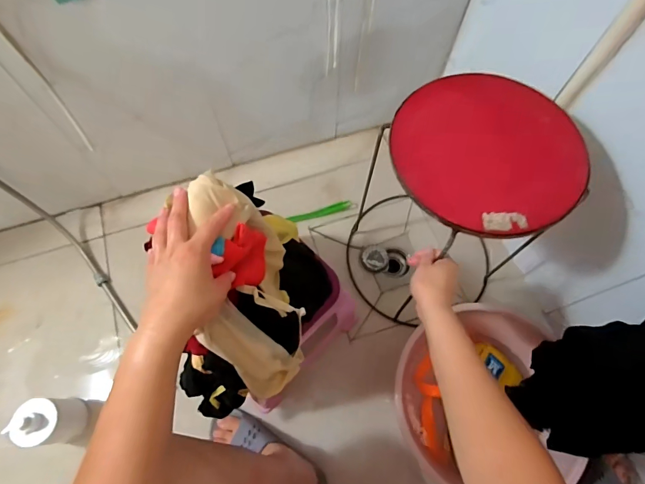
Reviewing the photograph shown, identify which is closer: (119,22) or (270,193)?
(119,22)

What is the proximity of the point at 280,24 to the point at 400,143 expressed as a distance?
16.00 inches

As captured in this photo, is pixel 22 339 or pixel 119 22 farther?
pixel 22 339

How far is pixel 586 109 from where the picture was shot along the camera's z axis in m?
0.655

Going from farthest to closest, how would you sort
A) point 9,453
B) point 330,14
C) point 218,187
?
point 9,453, point 330,14, point 218,187

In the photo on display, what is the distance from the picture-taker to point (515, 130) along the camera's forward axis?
0.558 m

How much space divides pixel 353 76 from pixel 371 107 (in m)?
0.135

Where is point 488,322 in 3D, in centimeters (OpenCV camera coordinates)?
(38.1, 18.6, 87.0)

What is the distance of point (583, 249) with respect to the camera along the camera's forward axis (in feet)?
2.531

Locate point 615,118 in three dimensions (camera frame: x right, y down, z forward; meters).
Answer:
(0.480, -0.202, 0.622)

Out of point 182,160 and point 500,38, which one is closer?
point 500,38

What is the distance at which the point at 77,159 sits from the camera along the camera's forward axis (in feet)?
2.920

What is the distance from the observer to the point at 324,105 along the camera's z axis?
999 mm

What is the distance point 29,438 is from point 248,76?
2.756 feet

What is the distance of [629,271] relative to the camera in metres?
0.688

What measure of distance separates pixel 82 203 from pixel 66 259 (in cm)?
14.9

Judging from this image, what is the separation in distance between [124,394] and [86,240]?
2.642 ft

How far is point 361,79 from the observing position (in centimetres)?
94.6

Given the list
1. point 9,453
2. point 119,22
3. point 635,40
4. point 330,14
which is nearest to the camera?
point 635,40

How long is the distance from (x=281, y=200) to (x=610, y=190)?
27.65 inches

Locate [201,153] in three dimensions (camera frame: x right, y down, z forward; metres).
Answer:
(-0.323, -0.236, 1.006)

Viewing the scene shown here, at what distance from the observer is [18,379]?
0.850 metres

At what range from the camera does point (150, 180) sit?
1020mm
